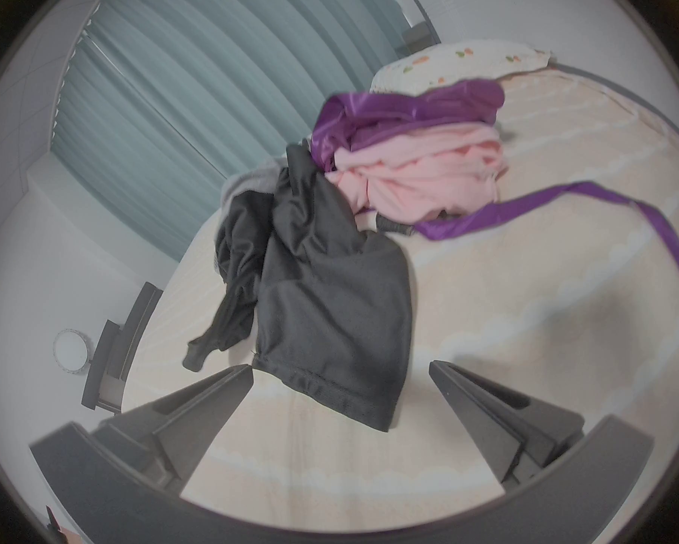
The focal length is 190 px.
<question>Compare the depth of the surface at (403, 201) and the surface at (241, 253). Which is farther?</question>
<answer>The surface at (241, 253).</answer>
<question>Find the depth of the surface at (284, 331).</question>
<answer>~17.3 cm.</answer>
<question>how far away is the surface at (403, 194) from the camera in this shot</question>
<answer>~17.1 cm.</answer>
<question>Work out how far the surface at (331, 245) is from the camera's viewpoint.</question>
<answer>~19.7 cm.</answer>
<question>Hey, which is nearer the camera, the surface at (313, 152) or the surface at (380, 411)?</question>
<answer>The surface at (380, 411).</answer>
